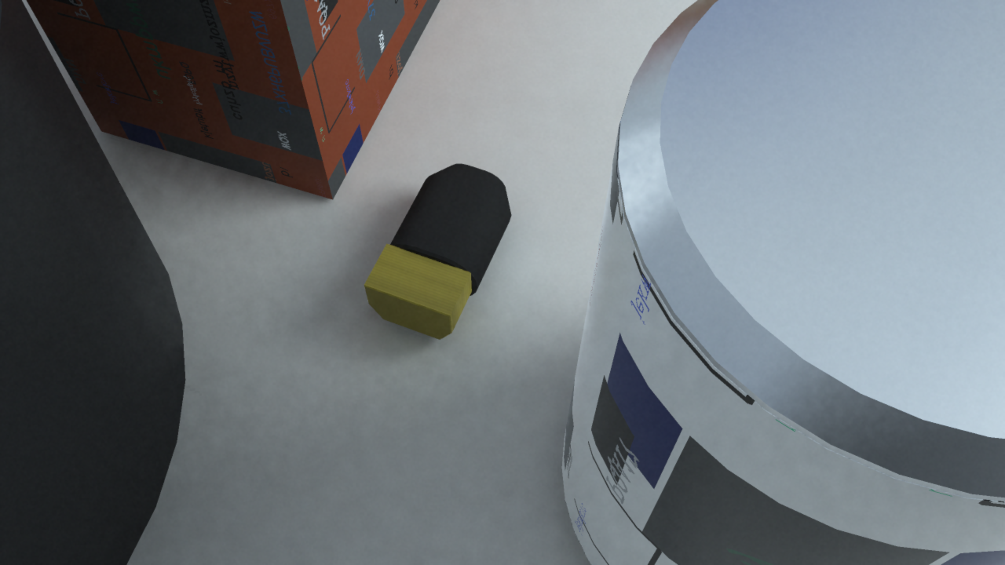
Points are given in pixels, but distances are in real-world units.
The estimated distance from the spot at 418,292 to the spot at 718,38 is 10.6 centimetres.
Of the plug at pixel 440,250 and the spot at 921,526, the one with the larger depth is the plug at pixel 440,250.
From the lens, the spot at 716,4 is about 10.9 centimetres away.
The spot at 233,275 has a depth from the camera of 21.8 centimetres.
